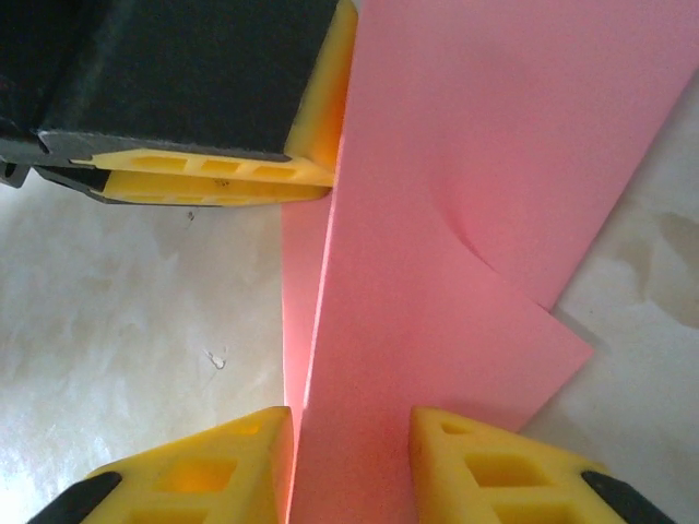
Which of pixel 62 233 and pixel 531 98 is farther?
pixel 62 233

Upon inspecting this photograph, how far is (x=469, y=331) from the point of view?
0.307 feet

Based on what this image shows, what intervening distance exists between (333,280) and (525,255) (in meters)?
0.04

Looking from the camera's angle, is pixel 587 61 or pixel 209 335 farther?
pixel 209 335

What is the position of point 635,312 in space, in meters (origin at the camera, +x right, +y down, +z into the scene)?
(0.060, 0.010, 0.090)

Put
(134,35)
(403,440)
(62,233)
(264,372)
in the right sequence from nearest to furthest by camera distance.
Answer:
1. (134,35)
2. (403,440)
3. (264,372)
4. (62,233)

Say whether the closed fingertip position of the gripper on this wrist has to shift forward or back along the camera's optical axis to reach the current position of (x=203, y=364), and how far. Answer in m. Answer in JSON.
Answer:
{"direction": "forward", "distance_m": 0.036}

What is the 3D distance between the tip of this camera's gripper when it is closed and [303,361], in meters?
0.03

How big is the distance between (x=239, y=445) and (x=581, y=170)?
0.301 ft

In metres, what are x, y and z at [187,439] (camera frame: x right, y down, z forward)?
(-0.028, 0.030, 0.074)

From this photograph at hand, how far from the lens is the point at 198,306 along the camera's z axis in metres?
0.14

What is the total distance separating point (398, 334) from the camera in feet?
0.30

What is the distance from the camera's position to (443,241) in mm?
97

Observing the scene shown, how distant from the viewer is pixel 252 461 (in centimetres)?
6.7

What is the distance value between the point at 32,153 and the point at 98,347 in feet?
0.33

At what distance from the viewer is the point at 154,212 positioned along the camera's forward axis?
0.536ft

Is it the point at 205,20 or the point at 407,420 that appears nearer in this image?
the point at 205,20

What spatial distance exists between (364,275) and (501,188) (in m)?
0.04

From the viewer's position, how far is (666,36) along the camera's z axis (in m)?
0.10

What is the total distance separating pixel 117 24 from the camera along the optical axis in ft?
0.20

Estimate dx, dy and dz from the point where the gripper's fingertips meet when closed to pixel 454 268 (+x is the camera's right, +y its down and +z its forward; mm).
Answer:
(23, -35, 3)

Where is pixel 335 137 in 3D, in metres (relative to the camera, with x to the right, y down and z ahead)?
(-0.003, -0.026, 0.086)

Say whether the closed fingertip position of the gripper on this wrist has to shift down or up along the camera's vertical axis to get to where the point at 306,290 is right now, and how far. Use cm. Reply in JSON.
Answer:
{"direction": "up", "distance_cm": 2.8}

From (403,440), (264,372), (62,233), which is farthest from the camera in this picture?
(62,233)

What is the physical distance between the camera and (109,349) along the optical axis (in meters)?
0.15
